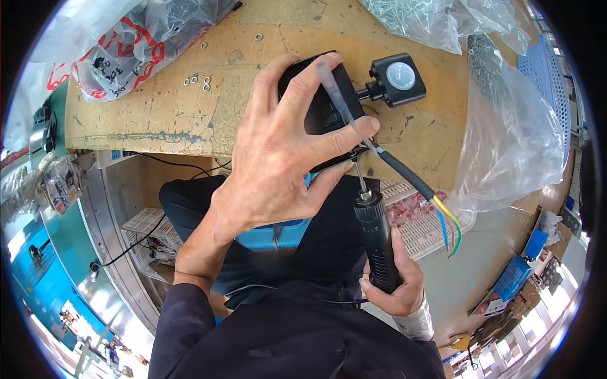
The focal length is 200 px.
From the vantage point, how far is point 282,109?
132mm

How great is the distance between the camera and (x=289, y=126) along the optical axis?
137 mm

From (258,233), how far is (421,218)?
1.007 metres

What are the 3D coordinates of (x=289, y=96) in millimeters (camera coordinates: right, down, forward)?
(-8, -67, 129)

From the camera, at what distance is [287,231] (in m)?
0.550

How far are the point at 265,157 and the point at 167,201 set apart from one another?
1.546 feet

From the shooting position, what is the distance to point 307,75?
12.5cm

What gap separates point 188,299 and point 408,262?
0.297 meters

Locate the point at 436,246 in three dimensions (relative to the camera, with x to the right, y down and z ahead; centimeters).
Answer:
(75.3, 31.8, 84.4)

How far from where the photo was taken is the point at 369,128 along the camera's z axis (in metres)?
0.150

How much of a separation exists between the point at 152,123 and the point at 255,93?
0.160 metres

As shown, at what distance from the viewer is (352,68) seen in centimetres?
16.7

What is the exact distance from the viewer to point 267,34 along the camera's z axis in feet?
0.504

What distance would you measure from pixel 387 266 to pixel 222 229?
20.3cm

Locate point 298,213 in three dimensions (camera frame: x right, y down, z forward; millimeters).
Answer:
(-1, 22, 174)

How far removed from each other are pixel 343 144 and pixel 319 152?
0.072 feet

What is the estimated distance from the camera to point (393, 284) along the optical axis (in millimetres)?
226

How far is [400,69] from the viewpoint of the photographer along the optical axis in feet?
0.378
